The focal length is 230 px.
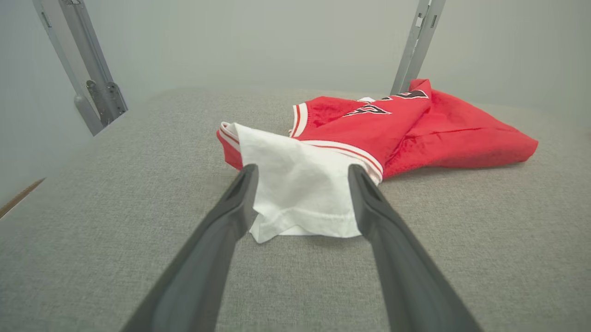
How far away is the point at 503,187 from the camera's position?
0.832ft

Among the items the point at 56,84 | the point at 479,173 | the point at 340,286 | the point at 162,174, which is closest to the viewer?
the point at 340,286

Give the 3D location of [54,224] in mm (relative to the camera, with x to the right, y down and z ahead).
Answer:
(-223, 60, 196)

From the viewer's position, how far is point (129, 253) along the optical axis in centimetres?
18.0

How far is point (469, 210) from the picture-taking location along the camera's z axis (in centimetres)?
22.7

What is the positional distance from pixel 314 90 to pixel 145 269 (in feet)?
1.306

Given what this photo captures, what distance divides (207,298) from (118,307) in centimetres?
15.5

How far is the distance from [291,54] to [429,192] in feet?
2.044

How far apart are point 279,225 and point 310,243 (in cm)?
3.1

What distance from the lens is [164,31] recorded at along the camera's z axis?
2.197 feet

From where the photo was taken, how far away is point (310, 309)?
0.532 feet

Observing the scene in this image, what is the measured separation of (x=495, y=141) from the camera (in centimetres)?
25.5

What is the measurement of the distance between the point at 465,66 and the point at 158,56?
1014 millimetres

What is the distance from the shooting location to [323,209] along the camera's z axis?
0.179m

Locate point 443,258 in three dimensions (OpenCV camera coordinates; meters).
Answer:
(0.128, 0.086, 0.191)

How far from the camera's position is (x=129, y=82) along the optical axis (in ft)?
2.517

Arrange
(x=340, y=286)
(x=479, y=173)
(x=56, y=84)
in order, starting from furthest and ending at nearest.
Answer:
(x=56, y=84) → (x=479, y=173) → (x=340, y=286)

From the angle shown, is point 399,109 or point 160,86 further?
point 160,86

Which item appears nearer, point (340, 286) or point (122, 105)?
point (340, 286)

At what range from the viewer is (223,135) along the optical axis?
0.602ft

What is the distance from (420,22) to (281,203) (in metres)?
0.753

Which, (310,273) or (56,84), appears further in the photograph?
(56,84)

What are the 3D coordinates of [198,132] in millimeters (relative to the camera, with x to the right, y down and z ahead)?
(-135, -38, 312)
